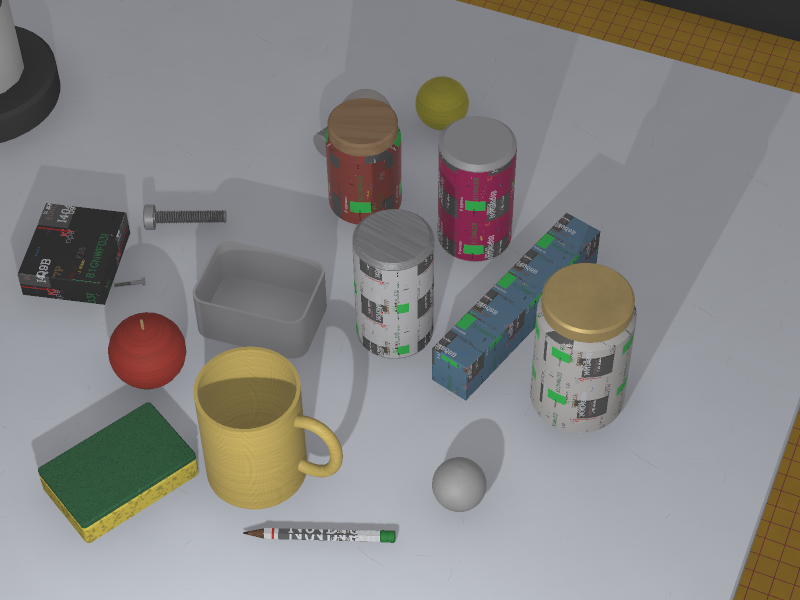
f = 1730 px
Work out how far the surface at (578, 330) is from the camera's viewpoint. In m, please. roughly 1.31 metres
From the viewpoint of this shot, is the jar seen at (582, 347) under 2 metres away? yes
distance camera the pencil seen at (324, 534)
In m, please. roughly 1.34 metres
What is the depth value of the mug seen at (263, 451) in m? roughly 1.31 metres
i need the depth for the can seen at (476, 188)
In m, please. roughly 1.45 metres
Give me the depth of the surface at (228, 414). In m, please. roughly 1.39 metres
